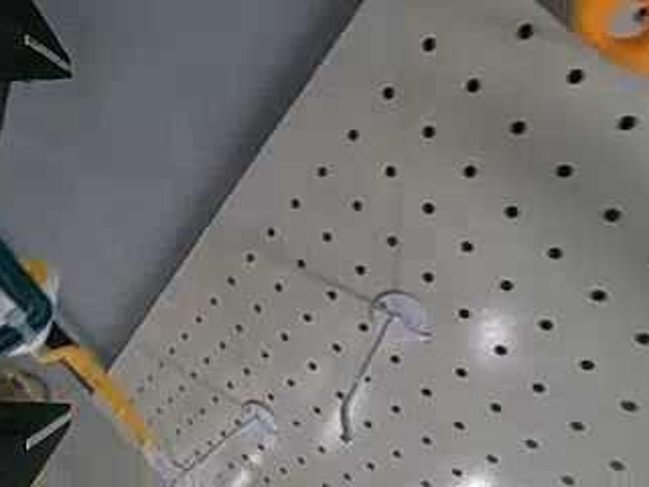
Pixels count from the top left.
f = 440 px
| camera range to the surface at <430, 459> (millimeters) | 308 |
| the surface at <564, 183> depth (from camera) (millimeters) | 215 |
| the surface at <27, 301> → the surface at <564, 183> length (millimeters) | 262 |
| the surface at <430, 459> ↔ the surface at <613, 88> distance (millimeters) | 247 |
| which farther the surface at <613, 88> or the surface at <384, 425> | surface at <384, 425> |
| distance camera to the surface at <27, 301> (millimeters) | 200 |
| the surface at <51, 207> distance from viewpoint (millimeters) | 440 |
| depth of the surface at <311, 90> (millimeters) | 248 |
